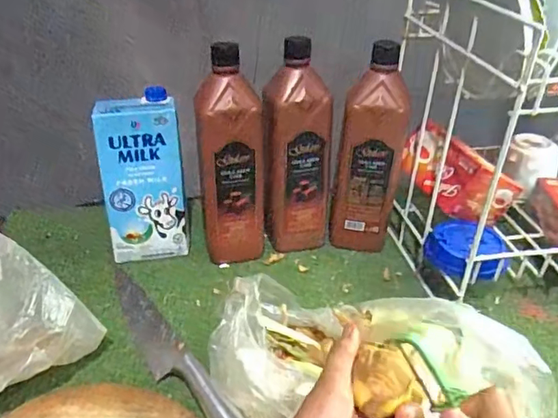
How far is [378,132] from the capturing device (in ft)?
1.89

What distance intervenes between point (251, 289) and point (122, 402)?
6.13 inches

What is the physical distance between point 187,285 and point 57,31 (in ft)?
2.57

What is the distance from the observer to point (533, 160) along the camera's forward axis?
66.9 centimetres

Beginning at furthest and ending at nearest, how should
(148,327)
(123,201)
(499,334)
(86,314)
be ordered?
1. (123,201)
2. (148,327)
3. (86,314)
4. (499,334)

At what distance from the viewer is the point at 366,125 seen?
0.57 m

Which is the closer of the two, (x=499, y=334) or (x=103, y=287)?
(x=499, y=334)

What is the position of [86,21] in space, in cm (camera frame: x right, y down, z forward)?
(-42.4, -41.4, 109.2)

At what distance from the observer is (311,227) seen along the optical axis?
63.9 centimetres

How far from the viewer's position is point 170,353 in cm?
48.8

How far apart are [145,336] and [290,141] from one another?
10.46 inches

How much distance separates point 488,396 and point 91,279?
18.21 inches

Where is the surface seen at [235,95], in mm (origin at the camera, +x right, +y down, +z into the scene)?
(-46, -121, 538)

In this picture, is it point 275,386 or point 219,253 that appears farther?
point 219,253

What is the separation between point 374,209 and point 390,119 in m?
0.12

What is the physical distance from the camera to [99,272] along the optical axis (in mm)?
618

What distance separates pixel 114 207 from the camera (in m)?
0.59

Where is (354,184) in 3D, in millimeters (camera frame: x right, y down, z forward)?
(90, -29, 616)

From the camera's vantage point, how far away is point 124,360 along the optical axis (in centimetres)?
50.8

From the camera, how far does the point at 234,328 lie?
0.43 meters

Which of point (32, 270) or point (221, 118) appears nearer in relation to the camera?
point (32, 270)

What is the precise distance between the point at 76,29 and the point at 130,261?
70.9 cm

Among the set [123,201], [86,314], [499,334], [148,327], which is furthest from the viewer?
[123,201]
